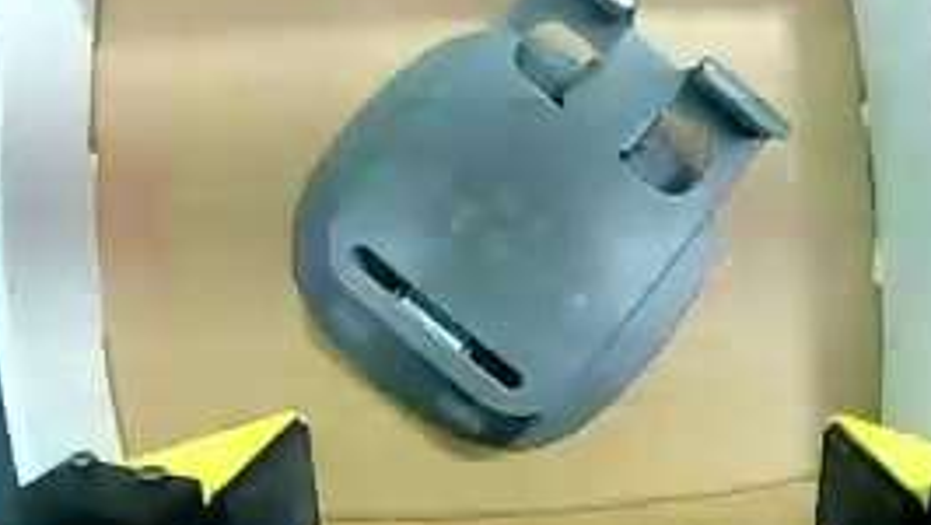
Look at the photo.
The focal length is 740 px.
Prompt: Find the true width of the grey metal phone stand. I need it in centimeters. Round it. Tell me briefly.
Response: Roughly 8 cm.

